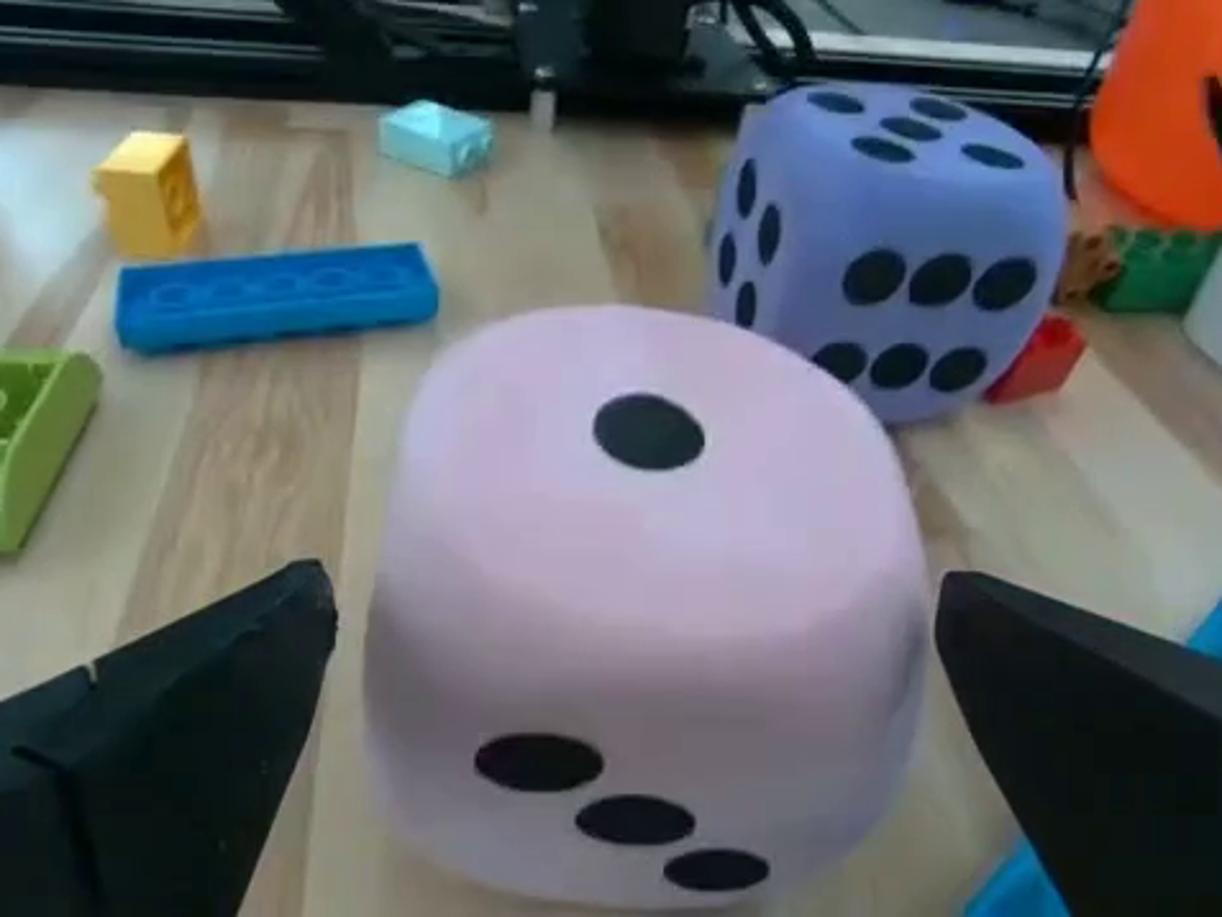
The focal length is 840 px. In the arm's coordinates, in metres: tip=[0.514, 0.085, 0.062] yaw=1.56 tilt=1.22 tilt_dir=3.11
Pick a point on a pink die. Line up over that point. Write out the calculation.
Pink die: pixel (649, 618)
Going straight down, the gripper lands at: (643, 601)
Offset right in the image: about -0.001 m
Offset up in the image: about -0.009 m
Image right, in the arm's axes = (cos(yaw), sin(yaw)) = (cos(1.56), sin(1.56)) = (0.011, 1.000)
Image up, in the arm's axes = (-sin(yaw), cos(yaw)) = (-1.000, 0.011)
Move = offset right * image right + offset up * image up = -0.001 * (0.011, 1.000) + (-0.009) * (-1.000, 0.011) = (0.009, -0.001) m
New position = tip + move = (0.514, 0.085) + (0.009, -0.001) = (0.523, 0.084) m
Distance to move = sqrt(0.009^2 + (-0.001)^2) = 0.009 m
Lined up to begin with (within 0.02 m)? 0.009 < 0.02, so yes
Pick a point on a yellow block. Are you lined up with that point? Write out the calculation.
Yellow block: pixel (142, 178)
Going straight down, the gripper lands at: (643, 601)
Offset right in the image: about -0.148 m
Offset up in the image: about 0.196 m
Image right, in the arm's axes = (cos(yaw), sin(yaw)) = (cos(1.56), sin(1.56)) = (0.011, 1.000)
Image up, in the arm's axes = (-sin(yaw), cos(yaw)) = (-1.000, 0.011)
Move = offset right * image right + offset up * image up = -0.148 * (0.011, 1.000) + 0.196 * (-1.000, 0.011) = (-0.198, -0.146) m
New position = tip + move = (0.514, 0.085) + (-0.198, -0.146) = (0.316, -0.061) m
Distance to move = sqrt((-0.198)^2 + (-0.146)^2) = 0.246 m
Lined up (within 0.02 m)? 0.246 >= 0.02, so no
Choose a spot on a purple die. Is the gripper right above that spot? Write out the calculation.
Purple die: pixel (887, 239)
Going straight down, the gripper lands at: (643, 601)
Offset right in the image: about 0.073 m
Offset up in the image: about 0.129 m
Image right, in the arm's axes = (cos(yaw), sin(yaw)) = (cos(1.56), sin(1.56)) = (0.011, 1.000)
Image up, in the arm's axes = (-sin(yaw), cos(yaw)) = (-1.000, 0.011)
Move = offset right * image right + offset up * image up = 0.073 * (0.011, 1.000) + 0.129 * (-1.000, 0.011) = (-0.128, 0.074) m
New position = tip + move = (0.514, 0.085) + (-0.128, 0.074) = (0.386, 0.159) m
Distance to move = sqrt((-0.128)^2 + 0.074^2) = 0.148 m
Lined up (within 0.02 m)? 0.148 >= 0.02, so no
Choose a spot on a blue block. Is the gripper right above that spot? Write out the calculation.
Blue block: pixel (229, 300)
Going straight down, the gripper lands at: (643, 601)
Offset right in the image: about -0.110 m
Offset up in the image: about 0.154 m
Image right, in the arm's axes = (cos(yaw), sin(yaw)) = (cos(1.56), sin(1.56)) = (0.011, 1.000)
Image up, in the arm's axes = (-sin(yaw), cos(yaw)) = (-1.000, 0.011)
Move = offset right * image right + offset up * image up = -0.110 * (0.011, 1.000) + 0.154 * (-1.000, 0.011) = (-0.155, -0.108) m
New position = tip + move = (0.514, 0.085) + (-0.155, -0.108) = (0.359, -0.023) m
Distance to move = sqrt((-0.155)^2 + (-0.108)^2) = 0.189 m
Lined up (within 0.02 m)? 0.189 >= 0.02, so no
